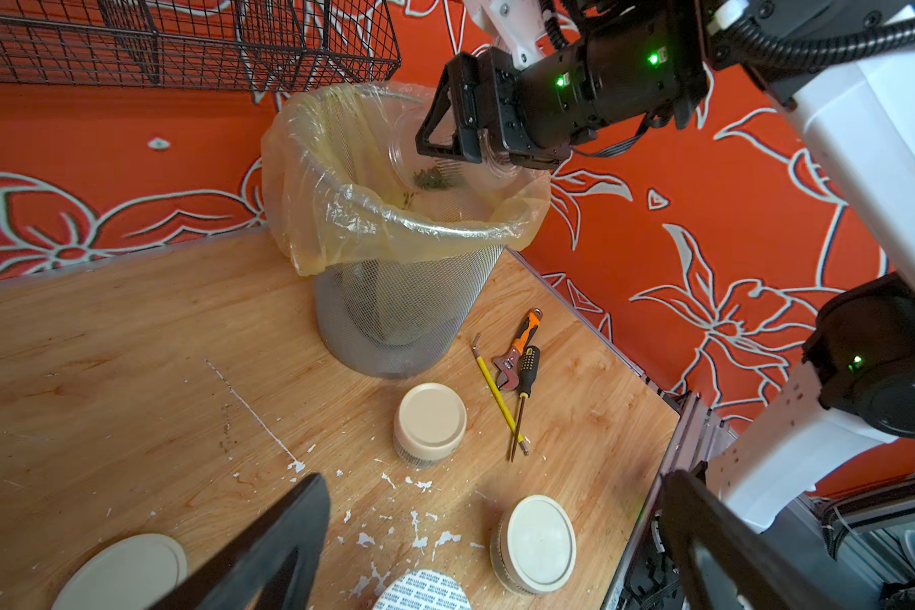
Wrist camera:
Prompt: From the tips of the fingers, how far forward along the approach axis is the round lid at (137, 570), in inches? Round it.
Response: Around 4 inches forward.

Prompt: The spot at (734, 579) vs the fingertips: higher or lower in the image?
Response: The spot at (734, 579) is lower in the image.

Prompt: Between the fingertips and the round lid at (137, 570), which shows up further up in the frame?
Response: In the frame, the fingertips appear further up.

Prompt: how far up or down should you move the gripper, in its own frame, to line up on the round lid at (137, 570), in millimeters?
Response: The up/down move of the end effector in its own frame that lines it up with the round lid at (137, 570) is 235 millimeters down.

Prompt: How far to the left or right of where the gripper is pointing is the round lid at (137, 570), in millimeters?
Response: 300 millimeters left to line up with the round lid at (137, 570).

